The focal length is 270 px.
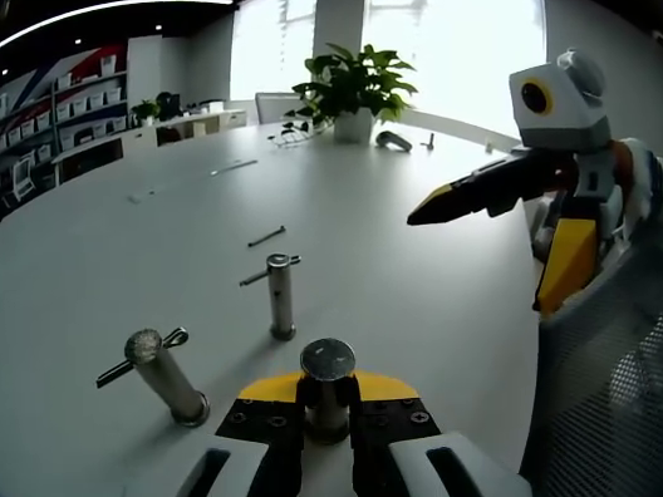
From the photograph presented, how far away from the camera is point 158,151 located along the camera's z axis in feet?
2.435

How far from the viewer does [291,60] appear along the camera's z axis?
275.9 centimetres

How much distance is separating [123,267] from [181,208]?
0.481ft

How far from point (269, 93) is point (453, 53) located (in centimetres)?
170.7

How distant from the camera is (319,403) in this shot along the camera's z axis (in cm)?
9.4

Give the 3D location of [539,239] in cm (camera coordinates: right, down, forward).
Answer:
(106.2, -6.0, 105.6)

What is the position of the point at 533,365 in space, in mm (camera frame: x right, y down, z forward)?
(167, 94, 156)

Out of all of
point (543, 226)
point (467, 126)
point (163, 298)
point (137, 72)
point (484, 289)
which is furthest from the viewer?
point (137, 72)

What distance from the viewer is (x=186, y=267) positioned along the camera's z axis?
23.2cm

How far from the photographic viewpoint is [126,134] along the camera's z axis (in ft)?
6.078

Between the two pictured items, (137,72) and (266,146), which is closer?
(266,146)

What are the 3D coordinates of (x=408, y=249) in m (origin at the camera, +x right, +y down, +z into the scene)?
(0.087, 0.000, 0.290)

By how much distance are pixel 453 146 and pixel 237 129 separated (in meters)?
1.042

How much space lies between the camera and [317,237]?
0.296 meters

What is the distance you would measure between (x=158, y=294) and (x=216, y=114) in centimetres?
313.7

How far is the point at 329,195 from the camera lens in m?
0.411

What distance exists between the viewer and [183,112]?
2835mm

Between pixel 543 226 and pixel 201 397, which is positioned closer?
pixel 201 397

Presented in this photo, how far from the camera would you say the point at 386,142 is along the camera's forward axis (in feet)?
2.751

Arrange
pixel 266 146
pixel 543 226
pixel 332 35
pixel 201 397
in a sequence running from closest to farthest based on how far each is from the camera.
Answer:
pixel 201 397 < pixel 266 146 < pixel 543 226 < pixel 332 35

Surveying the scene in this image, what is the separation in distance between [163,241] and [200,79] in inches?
205.15

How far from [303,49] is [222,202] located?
3274 mm

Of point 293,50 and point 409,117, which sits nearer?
point 409,117
